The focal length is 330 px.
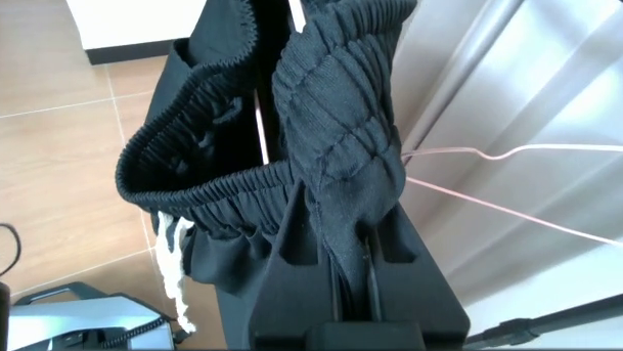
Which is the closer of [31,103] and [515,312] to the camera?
[515,312]

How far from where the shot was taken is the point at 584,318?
37.6 centimetres

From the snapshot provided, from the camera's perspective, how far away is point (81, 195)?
1.261 metres

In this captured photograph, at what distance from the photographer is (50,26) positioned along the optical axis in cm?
171.8

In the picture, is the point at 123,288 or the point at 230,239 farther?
the point at 123,288

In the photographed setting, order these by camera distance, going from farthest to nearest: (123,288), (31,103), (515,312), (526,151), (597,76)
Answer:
(31,103)
(123,288)
(515,312)
(526,151)
(597,76)

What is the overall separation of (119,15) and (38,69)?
1.491 ft

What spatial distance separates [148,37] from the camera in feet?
5.686

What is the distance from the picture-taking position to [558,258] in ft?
2.249

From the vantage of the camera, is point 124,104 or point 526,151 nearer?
point 526,151

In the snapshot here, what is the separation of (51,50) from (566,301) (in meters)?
2.261

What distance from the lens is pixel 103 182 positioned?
1309mm

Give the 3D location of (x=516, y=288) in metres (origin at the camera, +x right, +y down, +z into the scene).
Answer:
(0.517, 0.284, 0.821)

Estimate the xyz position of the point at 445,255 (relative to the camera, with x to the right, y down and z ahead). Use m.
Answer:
(0.415, 0.247, 1.012)

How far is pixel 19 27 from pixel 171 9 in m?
0.765

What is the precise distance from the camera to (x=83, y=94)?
1521mm

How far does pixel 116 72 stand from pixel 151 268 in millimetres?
1059

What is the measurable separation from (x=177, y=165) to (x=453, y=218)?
851 millimetres

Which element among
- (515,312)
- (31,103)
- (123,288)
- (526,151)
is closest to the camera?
(526,151)

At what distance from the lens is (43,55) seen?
1599 mm

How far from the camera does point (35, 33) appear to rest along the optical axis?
1.667m

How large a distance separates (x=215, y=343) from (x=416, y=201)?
2.660 feet

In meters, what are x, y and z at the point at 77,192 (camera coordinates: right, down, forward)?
(-0.907, 0.067, 1.262)
